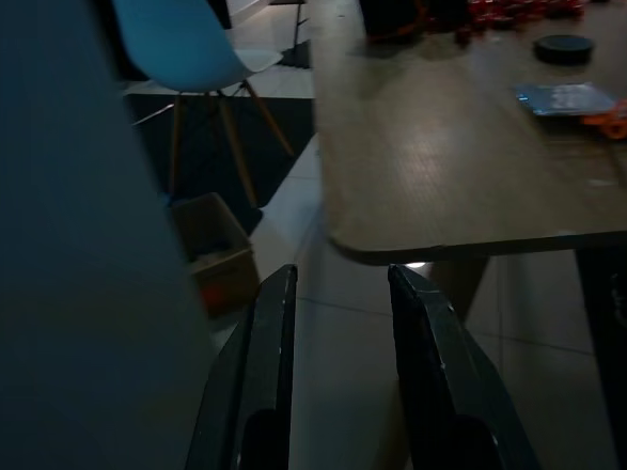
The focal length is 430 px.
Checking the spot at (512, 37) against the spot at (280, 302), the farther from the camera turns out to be the spot at (512, 37).
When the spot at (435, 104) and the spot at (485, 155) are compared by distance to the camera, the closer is the spot at (485, 155).
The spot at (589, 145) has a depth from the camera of 291 mm.
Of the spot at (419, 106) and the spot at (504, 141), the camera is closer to the spot at (504, 141).
